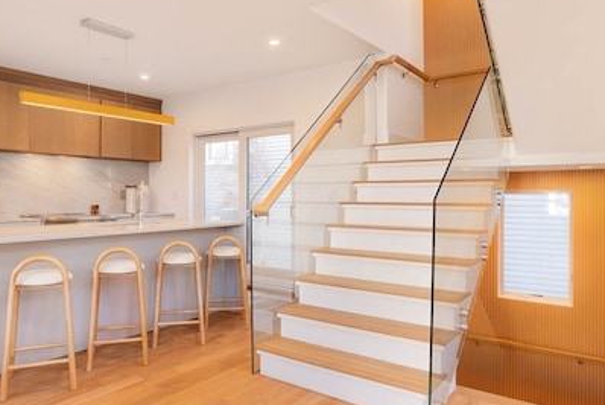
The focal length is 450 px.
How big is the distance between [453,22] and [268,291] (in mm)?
4365

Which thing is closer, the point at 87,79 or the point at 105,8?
the point at 105,8

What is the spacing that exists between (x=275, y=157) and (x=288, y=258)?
2480 millimetres

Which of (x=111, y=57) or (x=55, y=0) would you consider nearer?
(x=55, y=0)

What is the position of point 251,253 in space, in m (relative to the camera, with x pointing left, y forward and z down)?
(0.39, 3.29, 0.38)

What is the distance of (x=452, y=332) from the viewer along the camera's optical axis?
287 cm

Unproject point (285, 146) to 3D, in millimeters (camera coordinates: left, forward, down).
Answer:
(247, 5676, -700)

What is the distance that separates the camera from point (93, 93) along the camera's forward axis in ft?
19.2

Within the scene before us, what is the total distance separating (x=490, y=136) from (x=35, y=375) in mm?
3895

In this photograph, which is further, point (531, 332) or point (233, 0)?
point (531, 332)

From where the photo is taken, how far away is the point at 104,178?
20.8 ft

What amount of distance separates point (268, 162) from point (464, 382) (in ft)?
12.3

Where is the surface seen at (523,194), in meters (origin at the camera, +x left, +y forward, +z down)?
(-2.60, 5.65, -0.10)

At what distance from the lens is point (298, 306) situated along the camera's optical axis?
3.43m

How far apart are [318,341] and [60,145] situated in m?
4.29

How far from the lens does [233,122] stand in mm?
5931

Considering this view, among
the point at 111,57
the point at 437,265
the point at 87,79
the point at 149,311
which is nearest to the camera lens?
the point at 437,265

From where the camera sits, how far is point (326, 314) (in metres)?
3.23

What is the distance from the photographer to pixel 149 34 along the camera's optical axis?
13.4ft

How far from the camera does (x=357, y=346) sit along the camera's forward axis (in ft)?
9.78

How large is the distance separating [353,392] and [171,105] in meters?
5.28

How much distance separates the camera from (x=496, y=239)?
226 inches

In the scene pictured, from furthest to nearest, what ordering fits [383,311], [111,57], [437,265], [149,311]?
[111,57] → [149,311] → [383,311] → [437,265]
